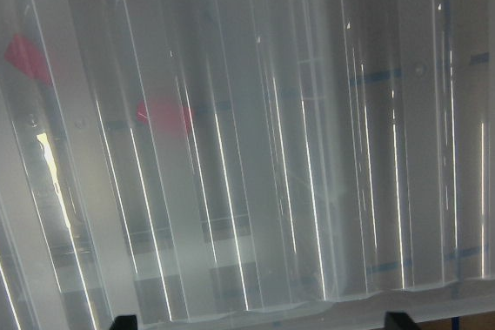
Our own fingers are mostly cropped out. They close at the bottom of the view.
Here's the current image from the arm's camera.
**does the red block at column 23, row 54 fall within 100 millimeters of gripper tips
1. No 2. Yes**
1

